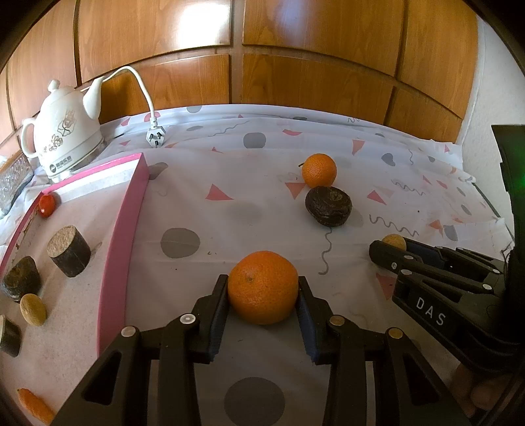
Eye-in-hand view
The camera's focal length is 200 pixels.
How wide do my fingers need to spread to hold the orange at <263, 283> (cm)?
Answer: Approx. 3.7 cm
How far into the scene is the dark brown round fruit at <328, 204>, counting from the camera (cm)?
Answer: Approx. 16.1 cm
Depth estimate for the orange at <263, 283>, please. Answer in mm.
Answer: Approx. 96 mm
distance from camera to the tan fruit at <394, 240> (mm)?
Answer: Approx. 137 mm
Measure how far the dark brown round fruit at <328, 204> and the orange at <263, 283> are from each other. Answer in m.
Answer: Approx. 0.097 m
